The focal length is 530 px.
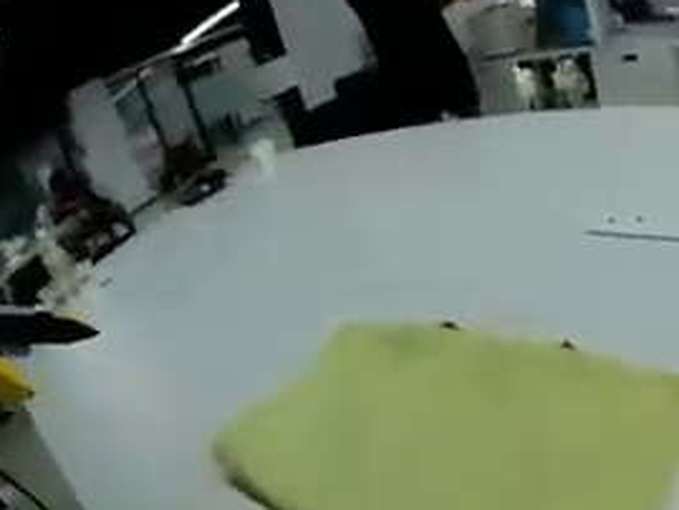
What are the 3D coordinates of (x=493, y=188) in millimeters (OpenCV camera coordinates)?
(233, -108, 810)

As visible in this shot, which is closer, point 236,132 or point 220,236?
point 220,236

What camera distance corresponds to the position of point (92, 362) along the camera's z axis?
0.89 metres

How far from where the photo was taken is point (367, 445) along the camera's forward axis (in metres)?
0.40

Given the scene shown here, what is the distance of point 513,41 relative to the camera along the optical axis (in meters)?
2.51

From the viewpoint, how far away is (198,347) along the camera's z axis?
719 millimetres

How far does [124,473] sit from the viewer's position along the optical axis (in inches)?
20.69

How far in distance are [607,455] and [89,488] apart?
545 millimetres

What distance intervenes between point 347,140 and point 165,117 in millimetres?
5123

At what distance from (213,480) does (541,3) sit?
2608mm

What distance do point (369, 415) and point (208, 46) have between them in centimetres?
629.2

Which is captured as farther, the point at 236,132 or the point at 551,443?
the point at 236,132

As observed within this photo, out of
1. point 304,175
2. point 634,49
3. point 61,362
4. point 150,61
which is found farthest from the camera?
point 150,61

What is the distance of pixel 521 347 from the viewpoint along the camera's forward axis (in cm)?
41.7

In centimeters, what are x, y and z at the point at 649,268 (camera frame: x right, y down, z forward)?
(29.8, 0.4, 45.9)

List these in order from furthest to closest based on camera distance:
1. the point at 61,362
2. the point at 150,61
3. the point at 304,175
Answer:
the point at 150,61 → the point at 304,175 → the point at 61,362

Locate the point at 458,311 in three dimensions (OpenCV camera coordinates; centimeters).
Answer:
(11.9, 5.7, 52.6)

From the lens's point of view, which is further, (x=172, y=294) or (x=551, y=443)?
(x=172, y=294)

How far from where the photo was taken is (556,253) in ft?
1.81

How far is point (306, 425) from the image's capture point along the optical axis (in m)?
0.45

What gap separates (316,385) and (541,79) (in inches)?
145.63

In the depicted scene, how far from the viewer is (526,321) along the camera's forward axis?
1.514ft

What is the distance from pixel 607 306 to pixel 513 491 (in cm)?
21.6
